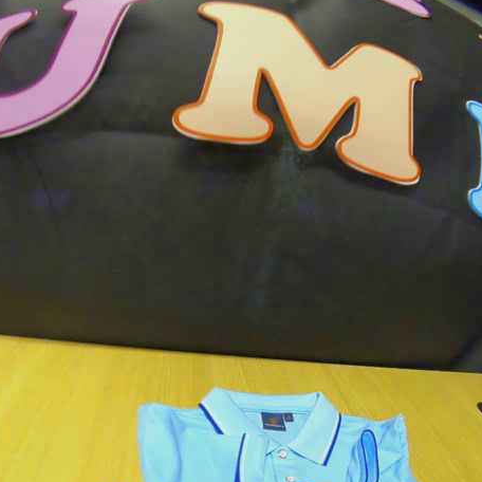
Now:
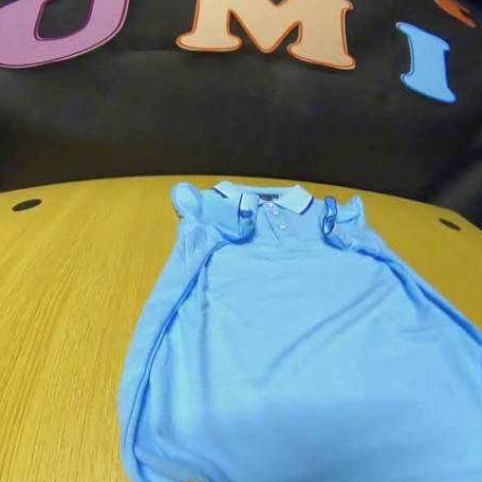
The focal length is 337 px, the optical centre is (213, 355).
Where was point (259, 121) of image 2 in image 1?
[277, 276]
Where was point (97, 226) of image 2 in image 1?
out of view
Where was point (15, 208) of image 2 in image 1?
out of view
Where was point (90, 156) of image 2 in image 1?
[33, 308]
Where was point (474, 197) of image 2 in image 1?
out of view
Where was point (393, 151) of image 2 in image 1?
[441, 317]
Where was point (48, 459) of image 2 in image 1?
out of view
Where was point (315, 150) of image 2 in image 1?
[345, 321]
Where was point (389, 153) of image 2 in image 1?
[435, 320]
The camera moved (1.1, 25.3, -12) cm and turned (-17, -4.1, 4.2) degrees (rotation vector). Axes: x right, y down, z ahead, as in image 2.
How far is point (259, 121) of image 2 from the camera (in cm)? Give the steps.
Same point in image 1: (277, 276)
Lens distortion: too large to triangulate
Depth ≈ 47.1 cm
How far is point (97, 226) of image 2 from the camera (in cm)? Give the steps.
Same point in image 1: out of view, so can't triangulate
Depth ≈ 39.2 cm
